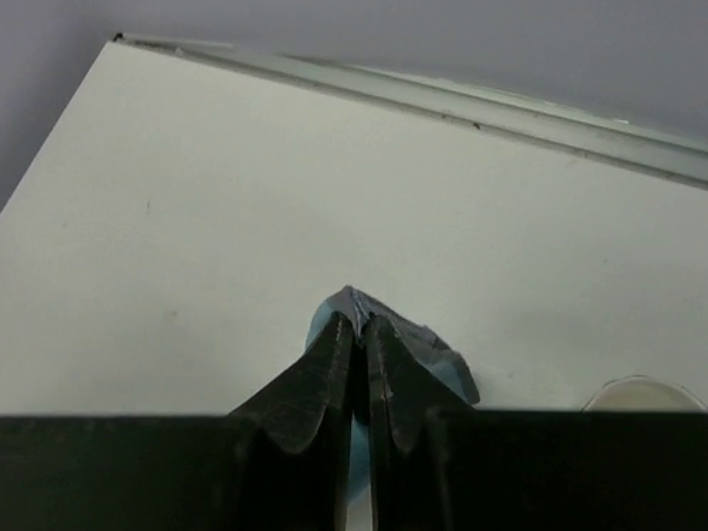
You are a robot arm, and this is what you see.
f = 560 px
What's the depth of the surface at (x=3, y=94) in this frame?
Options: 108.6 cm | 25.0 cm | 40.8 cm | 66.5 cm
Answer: 66.5 cm
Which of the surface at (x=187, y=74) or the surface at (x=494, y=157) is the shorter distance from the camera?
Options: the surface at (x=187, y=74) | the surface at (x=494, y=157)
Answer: the surface at (x=494, y=157)
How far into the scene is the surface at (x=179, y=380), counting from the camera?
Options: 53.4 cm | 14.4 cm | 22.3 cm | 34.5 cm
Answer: 53.4 cm
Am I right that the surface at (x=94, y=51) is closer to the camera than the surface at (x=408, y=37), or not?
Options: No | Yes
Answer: No
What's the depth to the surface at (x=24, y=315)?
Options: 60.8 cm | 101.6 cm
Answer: 60.8 cm
